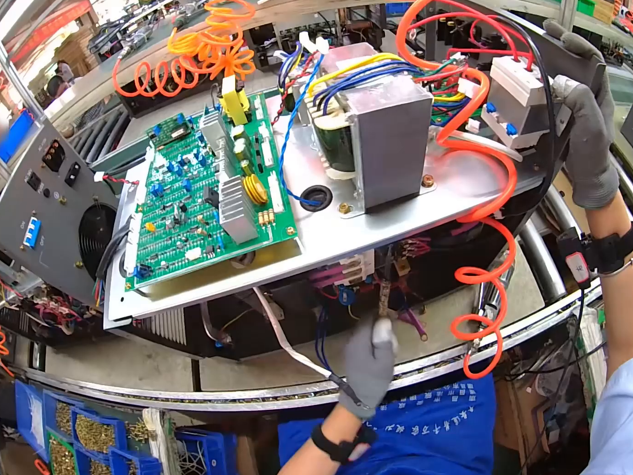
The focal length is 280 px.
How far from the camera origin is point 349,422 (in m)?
0.30

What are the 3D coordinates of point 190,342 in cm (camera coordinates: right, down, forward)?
(-20.6, 17.2, 40.7)

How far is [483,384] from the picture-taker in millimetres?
456

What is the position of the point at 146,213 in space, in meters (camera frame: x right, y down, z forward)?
(-0.186, -0.024, 0.267)

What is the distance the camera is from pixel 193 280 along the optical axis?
0.24 metres

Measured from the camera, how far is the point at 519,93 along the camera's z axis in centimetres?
16.7

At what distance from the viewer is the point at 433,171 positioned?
0.26 m

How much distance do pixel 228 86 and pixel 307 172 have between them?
5.39 inches

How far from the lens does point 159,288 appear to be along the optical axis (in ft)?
0.80

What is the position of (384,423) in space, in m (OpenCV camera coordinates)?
(0.130, 0.368, 0.457)

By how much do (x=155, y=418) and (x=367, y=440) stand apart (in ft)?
1.34

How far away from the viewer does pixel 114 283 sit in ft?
0.84

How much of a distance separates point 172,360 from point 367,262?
46.2cm

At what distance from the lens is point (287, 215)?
227mm

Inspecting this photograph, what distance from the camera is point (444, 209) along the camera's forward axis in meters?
0.23
